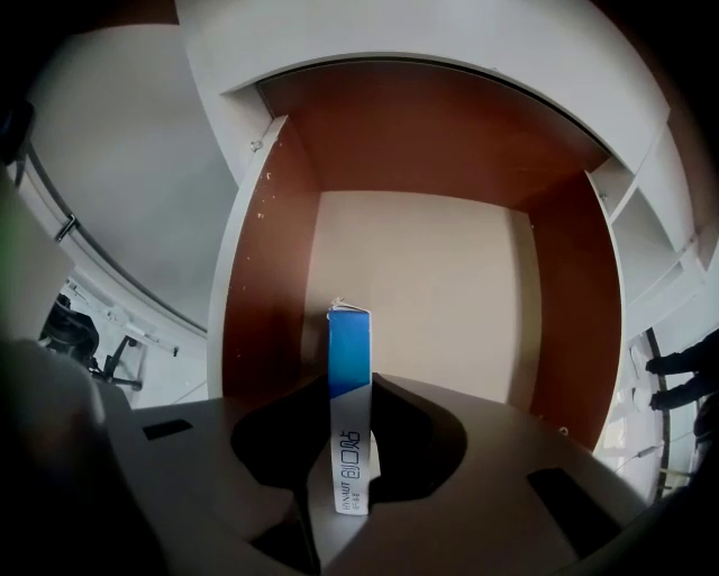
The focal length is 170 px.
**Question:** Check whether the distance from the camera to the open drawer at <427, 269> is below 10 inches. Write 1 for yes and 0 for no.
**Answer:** 1

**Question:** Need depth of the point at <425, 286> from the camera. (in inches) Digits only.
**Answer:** 5.9

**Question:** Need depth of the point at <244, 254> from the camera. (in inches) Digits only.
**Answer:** 3.2

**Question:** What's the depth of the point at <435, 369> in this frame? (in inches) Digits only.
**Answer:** 5.5

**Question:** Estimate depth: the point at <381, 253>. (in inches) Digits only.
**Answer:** 6.2

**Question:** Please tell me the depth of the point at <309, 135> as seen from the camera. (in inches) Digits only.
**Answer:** 4.1

